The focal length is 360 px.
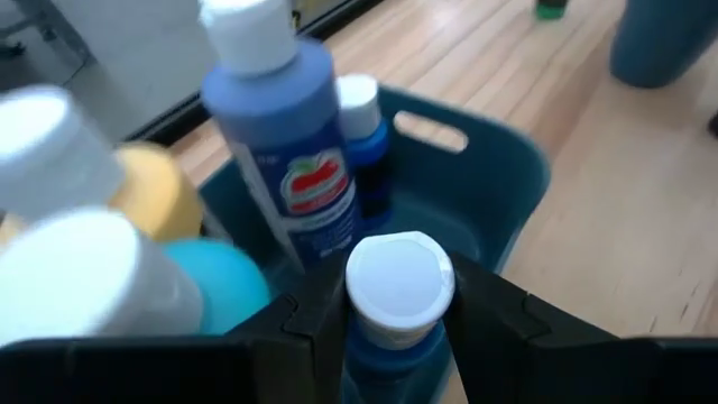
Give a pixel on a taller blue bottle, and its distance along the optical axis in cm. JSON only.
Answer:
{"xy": [294, 157], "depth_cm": 13.4}

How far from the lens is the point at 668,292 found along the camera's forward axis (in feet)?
0.676

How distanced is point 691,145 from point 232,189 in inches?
12.88

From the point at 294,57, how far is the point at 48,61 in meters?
2.898

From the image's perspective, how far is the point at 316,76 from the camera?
125 mm

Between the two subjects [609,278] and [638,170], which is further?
[638,170]

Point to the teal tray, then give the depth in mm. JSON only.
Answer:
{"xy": [511, 157], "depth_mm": 184}

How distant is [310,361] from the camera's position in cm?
6.1

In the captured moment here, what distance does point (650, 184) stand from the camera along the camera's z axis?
25.1 cm

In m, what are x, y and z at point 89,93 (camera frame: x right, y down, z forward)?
(-1.471, -0.601, 1.937)

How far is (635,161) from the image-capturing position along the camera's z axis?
10.45 inches

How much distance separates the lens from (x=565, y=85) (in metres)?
0.324

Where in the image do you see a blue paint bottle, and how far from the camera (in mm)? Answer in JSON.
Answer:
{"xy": [395, 294], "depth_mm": 84}

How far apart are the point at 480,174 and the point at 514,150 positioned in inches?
1.11

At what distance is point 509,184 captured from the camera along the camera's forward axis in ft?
0.625

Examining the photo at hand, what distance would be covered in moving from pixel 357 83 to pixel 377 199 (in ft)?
0.238

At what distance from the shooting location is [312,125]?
129mm

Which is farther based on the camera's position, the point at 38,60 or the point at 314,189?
the point at 38,60

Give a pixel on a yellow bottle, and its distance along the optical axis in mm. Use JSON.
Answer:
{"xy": [145, 191], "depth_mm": 98}

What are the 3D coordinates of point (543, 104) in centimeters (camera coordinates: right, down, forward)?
(15.7, -8.6, 31.1)

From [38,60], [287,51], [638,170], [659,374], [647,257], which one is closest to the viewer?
[659,374]
